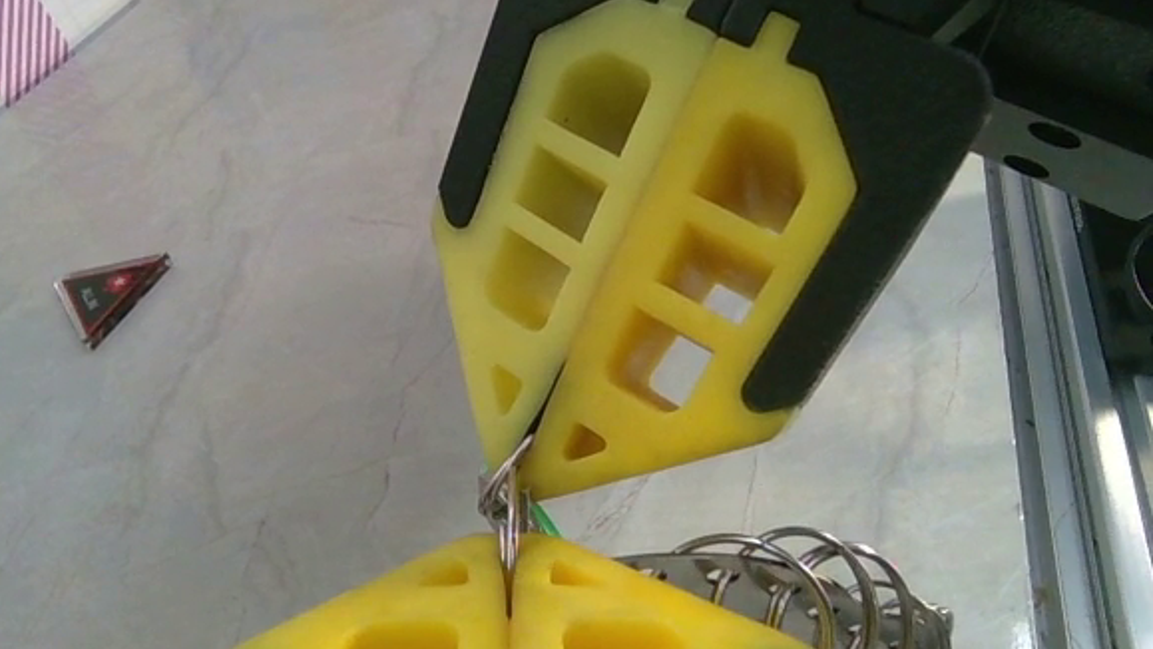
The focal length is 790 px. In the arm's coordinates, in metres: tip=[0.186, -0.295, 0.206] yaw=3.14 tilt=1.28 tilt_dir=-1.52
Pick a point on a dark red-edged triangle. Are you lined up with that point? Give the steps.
Dark red-edged triangle: at (102, 293)
Where the gripper would land, going straight down: below the picture
Offset right in the picture ≈ -0.256 m
Offset up in the picture ≈ 0.274 m
Picture right, in the arm's axes = (cos(yaw), sin(yaw)) = (cos(3.14), sin(3.14)) = (-1.000, 0.002)
Picture up, in the arm's axes = (-sin(yaw), cos(yaw)) = (-0.002, -1.000)
Move = offset right * picture right + offset up * picture up = -0.256 * (-1.000, 0.002) + 0.274 * (-0.002, -1.000) = (0.255, -0.275) m
Target = tip + move = (0.186, -0.295) + (0.255, -0.275) = (0.441, -0.570) m
Distance to move = sqrt(0.255^2 + (-0.275)^2) = 0.375 m
Lined up (within 0.02 m)? 0.375 >= 0.02, so no
